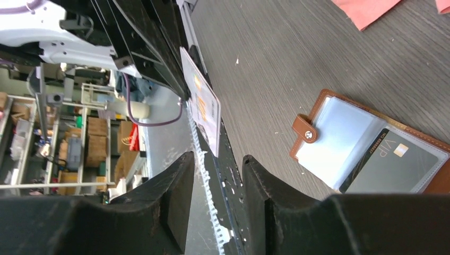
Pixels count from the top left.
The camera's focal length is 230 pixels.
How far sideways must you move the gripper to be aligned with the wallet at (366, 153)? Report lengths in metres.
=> Right 0.157 m
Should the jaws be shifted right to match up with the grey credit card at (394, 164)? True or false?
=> True
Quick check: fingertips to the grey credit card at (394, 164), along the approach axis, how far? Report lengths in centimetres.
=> About 3.2 cm
